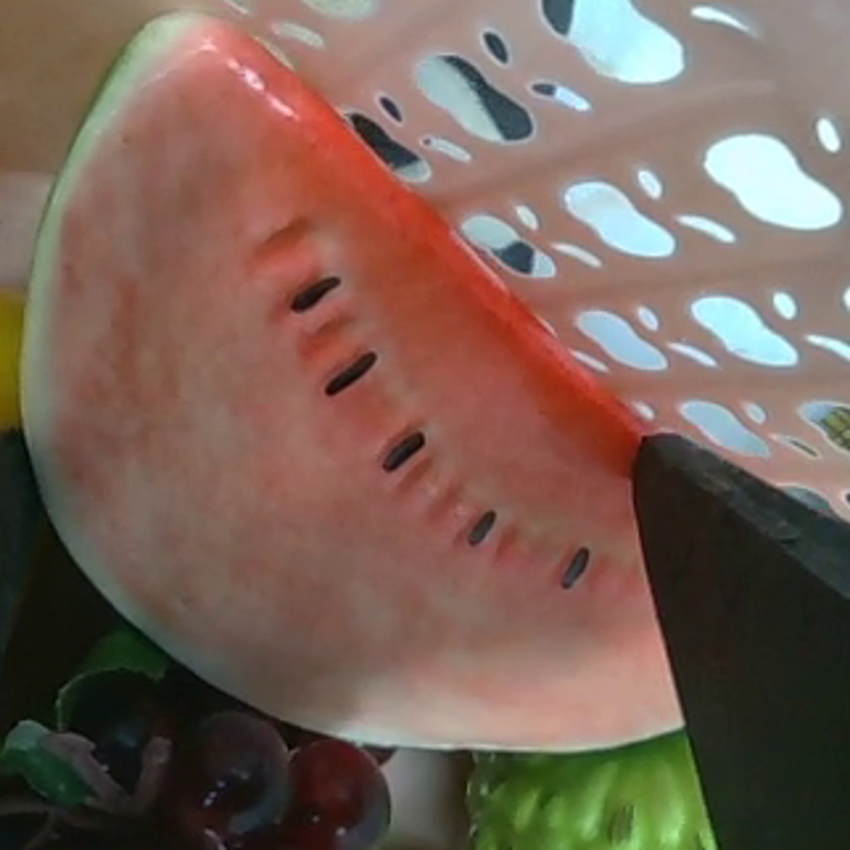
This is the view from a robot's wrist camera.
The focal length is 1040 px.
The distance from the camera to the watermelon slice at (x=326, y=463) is one hundred forty-nine millimetres.
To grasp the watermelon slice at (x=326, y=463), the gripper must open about seventy-one millimetres.
